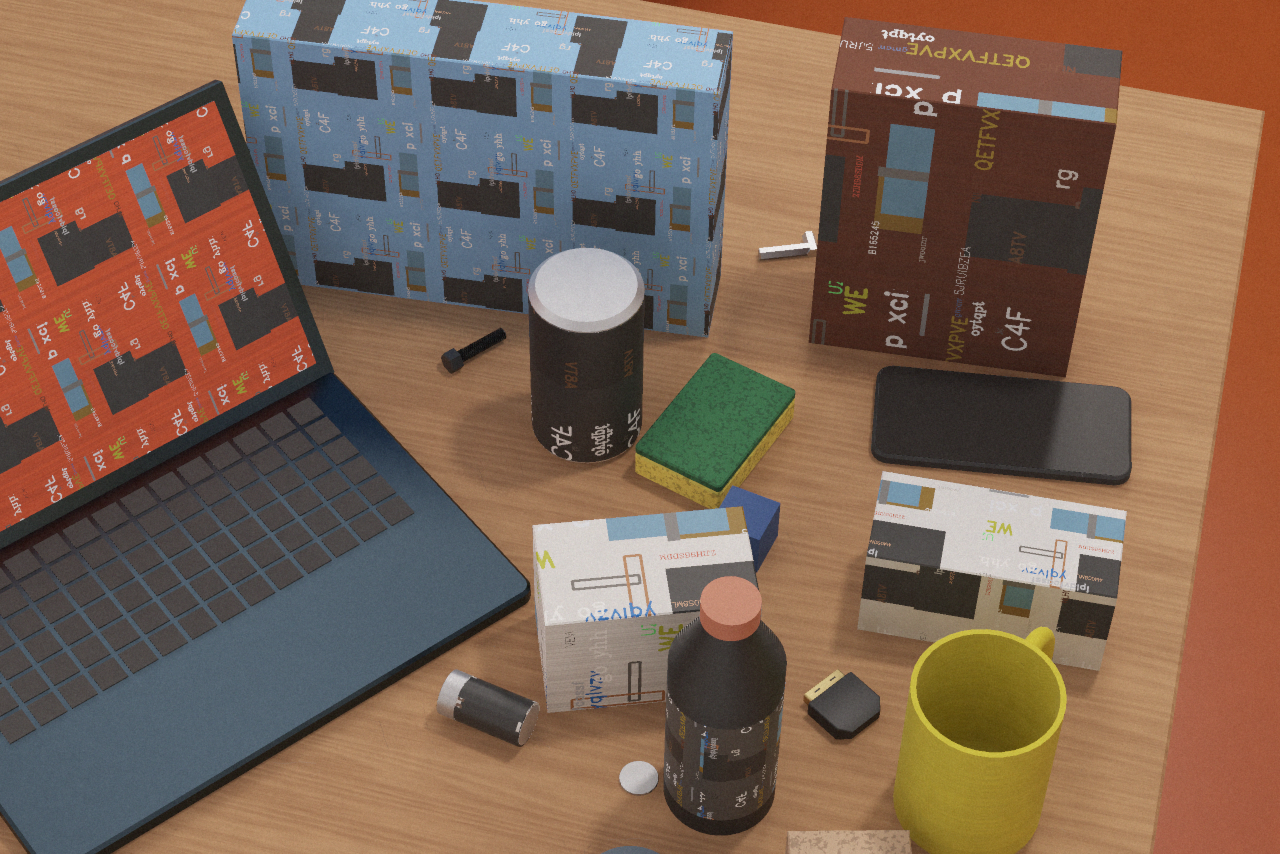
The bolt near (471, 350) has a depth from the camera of 1.60m.
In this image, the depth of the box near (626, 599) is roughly 1.39m.
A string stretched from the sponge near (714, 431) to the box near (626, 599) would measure 0.18m.
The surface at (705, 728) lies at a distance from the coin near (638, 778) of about 0.11m.
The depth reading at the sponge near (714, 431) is 1.54m.
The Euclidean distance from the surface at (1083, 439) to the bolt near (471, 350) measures 0.37m.
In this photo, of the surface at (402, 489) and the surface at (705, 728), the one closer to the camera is the surface at (705, 728).
